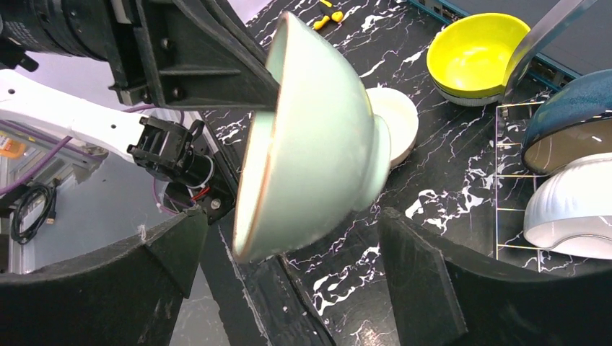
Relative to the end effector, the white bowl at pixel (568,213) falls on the right.
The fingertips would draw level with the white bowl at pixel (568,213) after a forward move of four centimetres.
